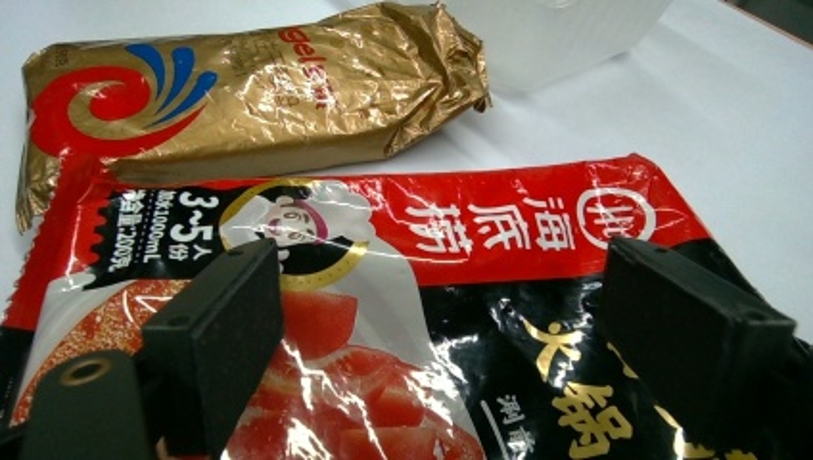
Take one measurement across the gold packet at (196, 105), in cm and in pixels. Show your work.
True span ≈ 17.2 cm
Opposite edges: (30, 139), (481, 49)
Span in the image = √((481 - 30)² + (139 - 49)²) = 460 px
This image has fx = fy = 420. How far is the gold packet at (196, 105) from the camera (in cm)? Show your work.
Depth = focal length × true span / span in the image = 420 × 17.2 / 460 = 15.7 cm
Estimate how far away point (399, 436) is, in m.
0.10
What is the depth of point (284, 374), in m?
0.10
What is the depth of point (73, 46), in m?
0.16
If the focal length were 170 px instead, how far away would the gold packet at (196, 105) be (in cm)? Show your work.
Depth = focal length × true span / span in the image = 170 × 17.2 / 460 = 6.4 cm
